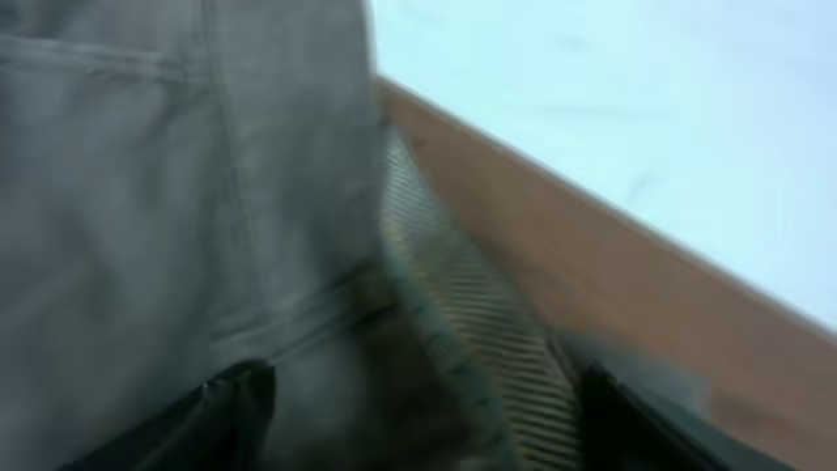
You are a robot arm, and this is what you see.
To face the grey garment at (190, 157) head-on, the arm should shift in its camera frame up.
The grey garment at (190, 157) lies ahead of the gripper tips, along the gripper axis, by 2.2 centimeters.
Measured left/right from the fingertips, the grey garment at (190, 157) sits 5.1 centimeters left.
